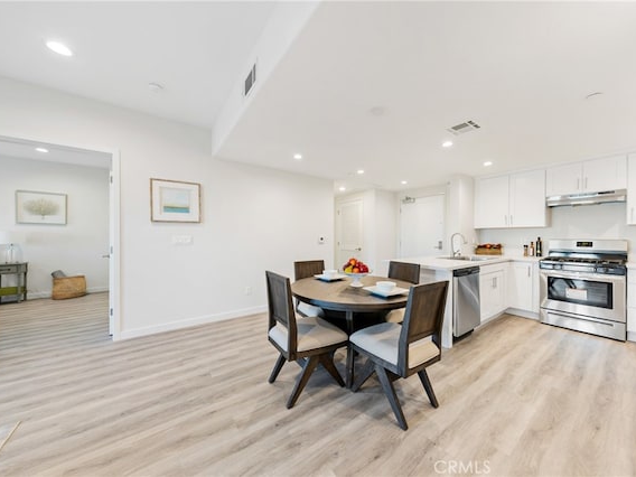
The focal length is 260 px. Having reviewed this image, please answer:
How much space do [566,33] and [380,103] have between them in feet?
3.71

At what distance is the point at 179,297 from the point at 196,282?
26cm

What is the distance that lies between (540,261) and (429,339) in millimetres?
2695

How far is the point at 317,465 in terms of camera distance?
4.45 feet

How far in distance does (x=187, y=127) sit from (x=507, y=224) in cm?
501

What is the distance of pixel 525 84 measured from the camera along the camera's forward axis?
5.86ft

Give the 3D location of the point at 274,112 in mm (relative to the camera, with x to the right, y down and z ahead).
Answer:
(-376, -1128, 2316)

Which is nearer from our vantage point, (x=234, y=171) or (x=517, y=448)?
(x=517, y=448)

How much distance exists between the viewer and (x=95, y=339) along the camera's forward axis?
121 inches

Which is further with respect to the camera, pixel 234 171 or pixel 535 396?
pixel 234 171

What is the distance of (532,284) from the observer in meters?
3.50

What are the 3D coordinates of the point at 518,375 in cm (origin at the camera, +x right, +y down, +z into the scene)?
(175, 119, 215)

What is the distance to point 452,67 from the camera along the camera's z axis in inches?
64.4

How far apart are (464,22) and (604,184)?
3.54 metres

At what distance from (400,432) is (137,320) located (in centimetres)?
311

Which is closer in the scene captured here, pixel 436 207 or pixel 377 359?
pixel 377 359

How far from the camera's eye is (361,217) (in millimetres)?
6035

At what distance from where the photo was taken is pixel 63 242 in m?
5.35

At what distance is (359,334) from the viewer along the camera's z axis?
1.89 meters

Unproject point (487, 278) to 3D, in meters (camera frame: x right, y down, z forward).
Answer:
(2.23, 0.52, 3.26)

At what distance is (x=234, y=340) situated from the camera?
9.79 ft

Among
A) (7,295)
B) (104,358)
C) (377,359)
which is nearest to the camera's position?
(377,359)

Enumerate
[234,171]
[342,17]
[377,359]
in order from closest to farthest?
[342,17] → [377,359] → [234,171]
